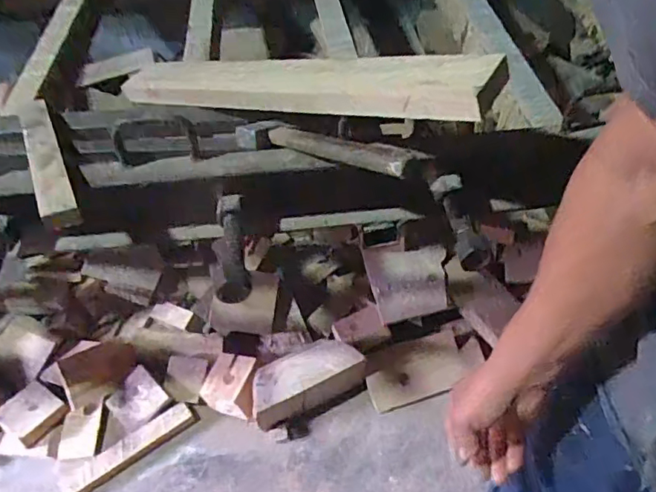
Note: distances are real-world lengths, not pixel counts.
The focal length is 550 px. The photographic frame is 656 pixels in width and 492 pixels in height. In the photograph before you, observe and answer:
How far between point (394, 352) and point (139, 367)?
633 millimetres

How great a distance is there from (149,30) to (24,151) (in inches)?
39.86

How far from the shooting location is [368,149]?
2.296 ft

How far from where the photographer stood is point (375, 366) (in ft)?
4.435

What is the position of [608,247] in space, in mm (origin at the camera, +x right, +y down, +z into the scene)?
(210, 1, 409)

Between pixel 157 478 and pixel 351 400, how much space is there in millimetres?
482

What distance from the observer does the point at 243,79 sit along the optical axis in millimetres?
826

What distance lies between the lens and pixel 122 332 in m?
1.443

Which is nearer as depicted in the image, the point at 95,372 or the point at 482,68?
the point at 482,68

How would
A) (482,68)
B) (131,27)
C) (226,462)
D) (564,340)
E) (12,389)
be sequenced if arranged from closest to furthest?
1. (564,340)
2. (482,68)
3. (226,462)
4. (12,389)
5. (131,27)

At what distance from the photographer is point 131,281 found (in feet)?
4.784

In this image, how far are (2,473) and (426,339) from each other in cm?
103.2

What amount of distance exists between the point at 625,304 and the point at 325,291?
1.119 meters

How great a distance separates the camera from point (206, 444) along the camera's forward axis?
128.9cm

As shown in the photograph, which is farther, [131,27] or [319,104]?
[131,27]

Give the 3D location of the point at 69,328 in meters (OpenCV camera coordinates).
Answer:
(-0.672, 0.216, 1.440)

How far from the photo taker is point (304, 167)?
0.763 m

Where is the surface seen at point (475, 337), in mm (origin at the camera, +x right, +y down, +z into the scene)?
(378, 232, 1395)

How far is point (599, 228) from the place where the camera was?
40.4cm

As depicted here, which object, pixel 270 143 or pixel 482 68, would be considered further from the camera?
pixel 270 143

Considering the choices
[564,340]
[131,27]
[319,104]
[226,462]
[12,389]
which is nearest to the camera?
[564,340]

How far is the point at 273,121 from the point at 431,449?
0.877m

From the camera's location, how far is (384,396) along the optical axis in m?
1.364
